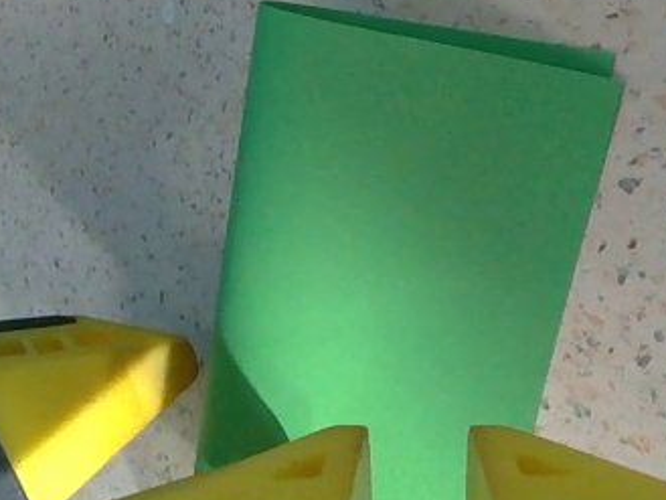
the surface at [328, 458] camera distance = 84 millimetres
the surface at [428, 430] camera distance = 178 millimetres
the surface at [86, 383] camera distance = 235 millimetres
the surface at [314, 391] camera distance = 196 millimetres
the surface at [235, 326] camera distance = 206 millimetres
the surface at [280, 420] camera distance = 204 millimetres
